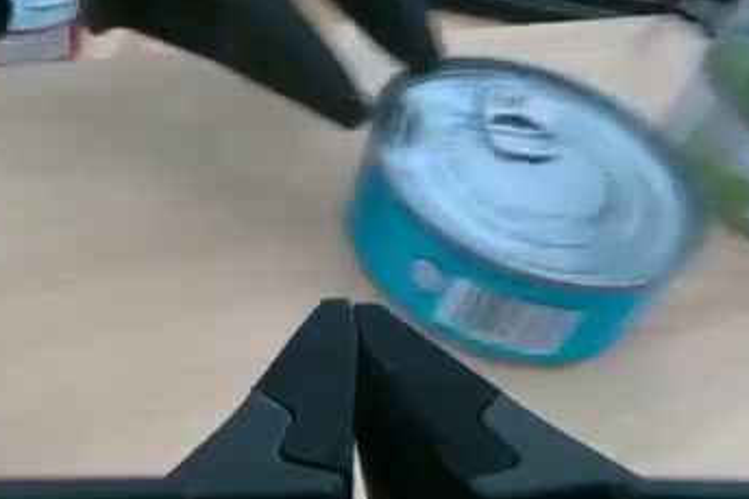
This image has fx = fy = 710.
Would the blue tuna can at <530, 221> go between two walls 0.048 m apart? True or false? false
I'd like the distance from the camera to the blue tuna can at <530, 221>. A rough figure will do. 0.16 m from the camera.
